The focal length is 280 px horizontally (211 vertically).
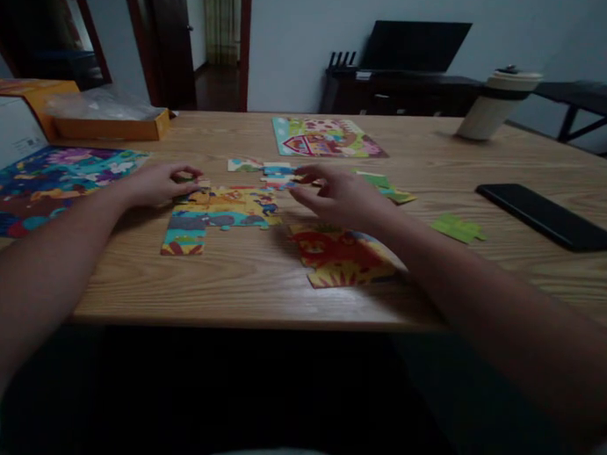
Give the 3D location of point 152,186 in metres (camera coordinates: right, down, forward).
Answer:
(-0.191, -0.066, 0.319)

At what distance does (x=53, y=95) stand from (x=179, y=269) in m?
0.580

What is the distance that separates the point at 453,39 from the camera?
219.2 cm

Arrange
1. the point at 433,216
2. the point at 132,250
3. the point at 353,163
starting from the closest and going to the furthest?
the point at 132,250 < the point at 433,216 < the point at 353,163

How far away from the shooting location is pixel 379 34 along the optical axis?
2.108m

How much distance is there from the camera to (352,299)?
32.2 cm

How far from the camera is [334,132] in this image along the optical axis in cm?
70.8

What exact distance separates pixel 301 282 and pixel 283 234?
8.8cm

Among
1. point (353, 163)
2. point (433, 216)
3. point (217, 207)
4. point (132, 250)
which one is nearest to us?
point (132, 250)

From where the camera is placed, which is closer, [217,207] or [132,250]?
[132,250]

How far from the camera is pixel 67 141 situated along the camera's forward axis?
0.503m

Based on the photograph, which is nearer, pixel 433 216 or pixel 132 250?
pixel 132 250

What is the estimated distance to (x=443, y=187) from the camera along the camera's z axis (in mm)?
532

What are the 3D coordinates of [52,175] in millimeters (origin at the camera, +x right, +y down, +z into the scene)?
(-426, -111, 389)

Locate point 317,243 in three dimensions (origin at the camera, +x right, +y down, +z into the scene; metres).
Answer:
(0.016, 0.025, 0.375)

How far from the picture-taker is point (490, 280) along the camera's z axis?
0.295 metres

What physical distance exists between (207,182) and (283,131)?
14.34 inches

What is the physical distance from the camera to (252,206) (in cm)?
41.2

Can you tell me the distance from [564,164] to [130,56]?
276.2 centimetres

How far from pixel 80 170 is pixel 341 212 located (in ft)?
1.488

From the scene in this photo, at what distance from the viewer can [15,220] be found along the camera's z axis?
306mm

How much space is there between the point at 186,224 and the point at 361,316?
0.246 metres

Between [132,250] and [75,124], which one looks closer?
[132,250]
